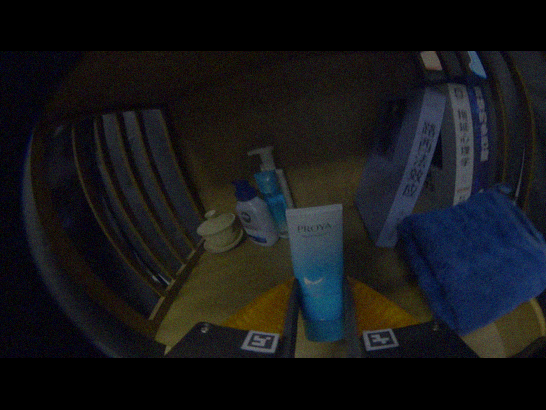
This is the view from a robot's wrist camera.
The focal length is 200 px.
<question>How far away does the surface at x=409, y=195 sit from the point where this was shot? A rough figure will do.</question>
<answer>approximately 21 centimetres</answer>
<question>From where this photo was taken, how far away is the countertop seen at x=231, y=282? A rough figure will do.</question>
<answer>approximately 29 centimetres</answer>
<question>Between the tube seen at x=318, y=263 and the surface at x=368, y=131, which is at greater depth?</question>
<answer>the surface at x=368, y=131</answer>
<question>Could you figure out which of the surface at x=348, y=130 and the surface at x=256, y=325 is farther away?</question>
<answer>the surface at x=348, y=130</answer>
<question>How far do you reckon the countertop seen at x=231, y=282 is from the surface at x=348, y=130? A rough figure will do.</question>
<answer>approximately 36 centimetres</answer>
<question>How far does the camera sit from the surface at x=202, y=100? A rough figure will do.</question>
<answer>approximately 34 centimetres</answer>
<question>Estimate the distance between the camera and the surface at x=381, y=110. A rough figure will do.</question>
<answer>approximately 28 centimetres</answer>
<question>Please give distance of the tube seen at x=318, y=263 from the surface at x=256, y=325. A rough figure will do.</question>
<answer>approximately 7 centimetres</answer>
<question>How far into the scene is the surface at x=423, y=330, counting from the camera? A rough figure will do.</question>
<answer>approximately 5 centimetres</answer>
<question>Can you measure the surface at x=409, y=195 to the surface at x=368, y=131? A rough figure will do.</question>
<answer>approximately 19 centimetres</answer>
